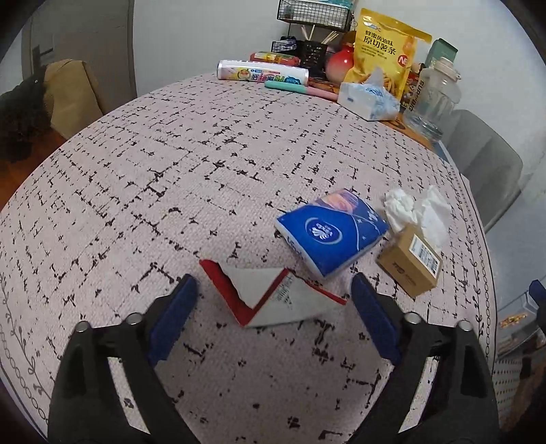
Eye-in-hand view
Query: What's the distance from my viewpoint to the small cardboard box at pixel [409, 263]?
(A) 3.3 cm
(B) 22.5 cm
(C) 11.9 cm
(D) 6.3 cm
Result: C
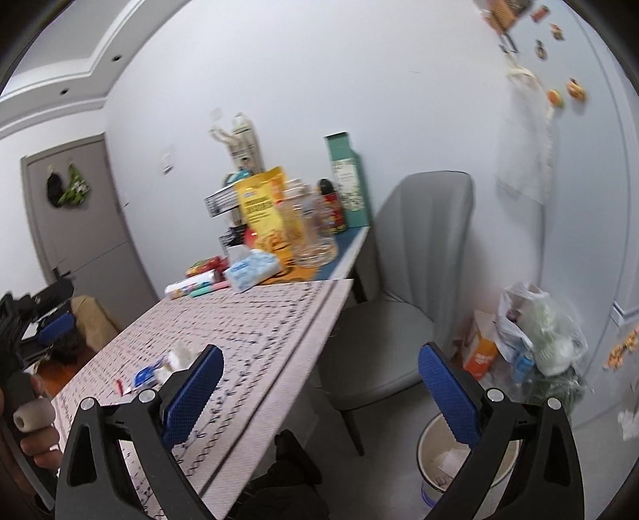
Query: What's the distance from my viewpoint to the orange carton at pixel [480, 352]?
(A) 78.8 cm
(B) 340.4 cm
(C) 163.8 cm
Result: A
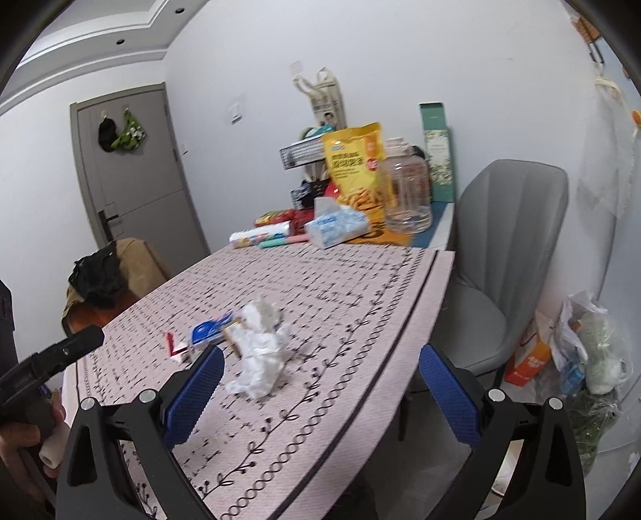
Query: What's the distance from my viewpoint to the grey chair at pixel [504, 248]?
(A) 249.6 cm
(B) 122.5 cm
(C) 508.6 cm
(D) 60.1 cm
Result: D
